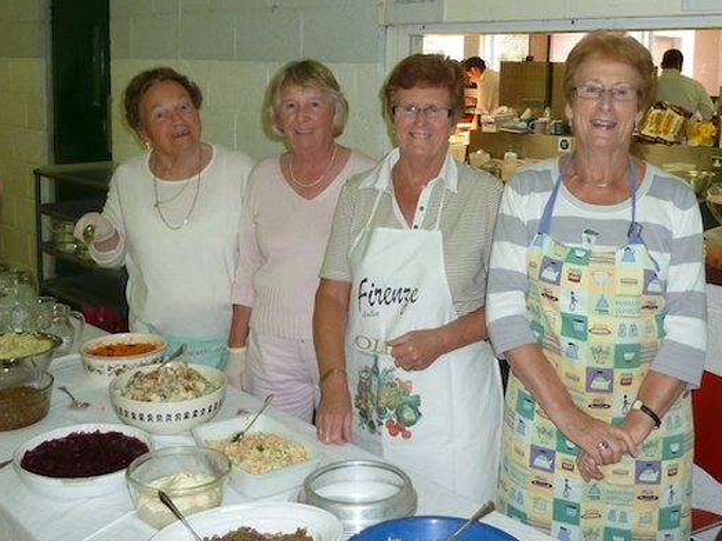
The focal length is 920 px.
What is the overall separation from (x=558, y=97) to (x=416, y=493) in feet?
16.0

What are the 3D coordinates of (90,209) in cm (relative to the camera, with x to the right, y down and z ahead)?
(-153, -35, 522)

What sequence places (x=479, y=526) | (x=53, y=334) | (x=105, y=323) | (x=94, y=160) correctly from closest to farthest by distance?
(x=479, y=526) < (x=53, y=334) < (x=105, y=323) < (x=94, y=160)

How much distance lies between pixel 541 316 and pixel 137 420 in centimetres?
91

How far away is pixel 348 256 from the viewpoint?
2.26m

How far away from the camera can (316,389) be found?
8.67 feet

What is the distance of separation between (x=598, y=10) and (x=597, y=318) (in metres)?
1.20

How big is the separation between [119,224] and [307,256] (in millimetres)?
698

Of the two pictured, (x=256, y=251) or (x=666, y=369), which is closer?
(x=666, y=369)

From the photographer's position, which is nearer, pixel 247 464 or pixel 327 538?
pixel 327 538

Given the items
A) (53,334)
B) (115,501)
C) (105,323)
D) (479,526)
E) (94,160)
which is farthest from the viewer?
(94,160)

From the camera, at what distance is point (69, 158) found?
5.84m

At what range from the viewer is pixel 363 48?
11.3 feet

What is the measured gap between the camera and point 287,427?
198 cm

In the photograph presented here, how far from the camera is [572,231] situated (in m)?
1.92

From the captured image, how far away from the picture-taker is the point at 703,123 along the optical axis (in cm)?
465

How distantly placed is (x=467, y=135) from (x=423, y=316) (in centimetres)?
407

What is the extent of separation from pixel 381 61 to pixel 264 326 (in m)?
1.28

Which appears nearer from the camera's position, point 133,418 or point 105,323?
point 133,418

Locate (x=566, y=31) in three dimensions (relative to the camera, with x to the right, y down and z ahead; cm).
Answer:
(63, -74, 282)

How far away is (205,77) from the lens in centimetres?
424

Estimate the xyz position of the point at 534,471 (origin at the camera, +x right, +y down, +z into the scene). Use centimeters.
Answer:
(38, 44, 200)

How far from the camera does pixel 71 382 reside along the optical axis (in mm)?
2416
